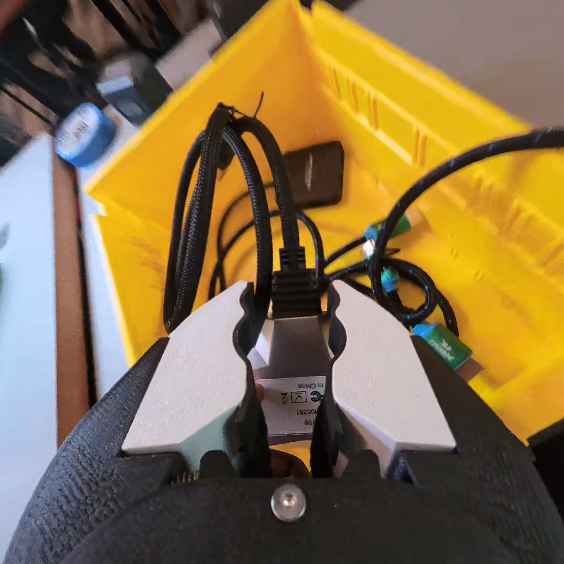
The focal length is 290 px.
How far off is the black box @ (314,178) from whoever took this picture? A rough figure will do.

~26 centimeters

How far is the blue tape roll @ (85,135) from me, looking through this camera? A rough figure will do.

~46 centimeters

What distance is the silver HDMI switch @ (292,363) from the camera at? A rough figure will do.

~12 centimeters

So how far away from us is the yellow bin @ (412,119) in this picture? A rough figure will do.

~17 centimeters

